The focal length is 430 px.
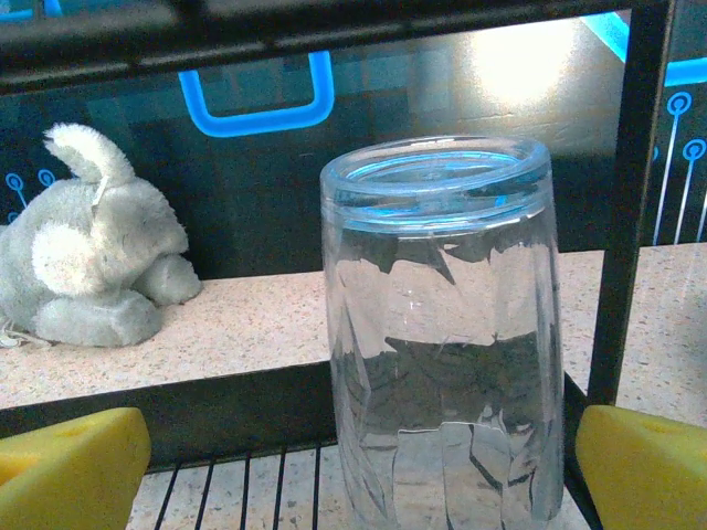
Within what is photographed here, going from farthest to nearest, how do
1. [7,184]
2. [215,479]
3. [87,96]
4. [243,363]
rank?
[7,184] > [87,96] > [243,363] > [215,479]

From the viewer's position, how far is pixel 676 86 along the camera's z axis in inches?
13.35

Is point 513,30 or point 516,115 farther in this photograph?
point 516,115

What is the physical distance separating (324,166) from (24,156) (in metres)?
0.295

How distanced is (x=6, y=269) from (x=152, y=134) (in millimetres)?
165

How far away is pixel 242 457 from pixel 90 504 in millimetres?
155

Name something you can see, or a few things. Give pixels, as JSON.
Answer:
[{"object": "blue-grey tumbler", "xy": [438, 331]}]

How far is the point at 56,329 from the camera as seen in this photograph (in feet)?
1.131

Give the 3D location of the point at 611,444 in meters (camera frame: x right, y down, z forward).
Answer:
(0.049, 0.033, 0.082)

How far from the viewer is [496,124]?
36.5cm

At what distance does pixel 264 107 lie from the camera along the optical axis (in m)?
0.376

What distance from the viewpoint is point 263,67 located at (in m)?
0.362

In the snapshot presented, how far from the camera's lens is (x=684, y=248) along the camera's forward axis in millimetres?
384

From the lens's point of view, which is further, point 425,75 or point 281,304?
point 281,304

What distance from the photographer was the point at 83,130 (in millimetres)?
328

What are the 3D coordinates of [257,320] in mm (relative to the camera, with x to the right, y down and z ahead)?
(-83, 44, 369)

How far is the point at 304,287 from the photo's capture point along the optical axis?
16.21 inches

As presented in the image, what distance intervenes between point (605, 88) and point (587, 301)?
0.567 feet
